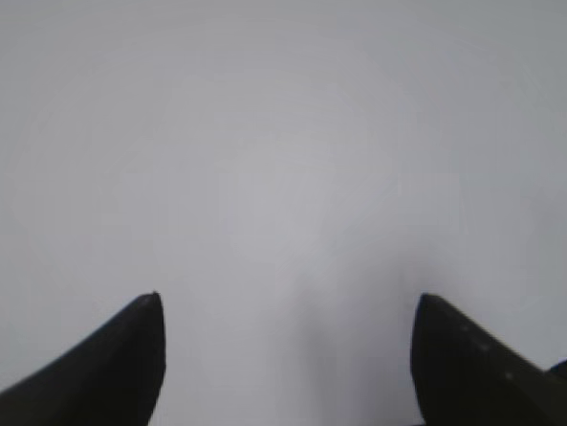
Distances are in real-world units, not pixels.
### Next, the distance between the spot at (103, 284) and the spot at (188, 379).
3.8 inches

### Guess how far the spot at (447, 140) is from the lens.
13.6 inches

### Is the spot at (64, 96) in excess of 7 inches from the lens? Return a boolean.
true

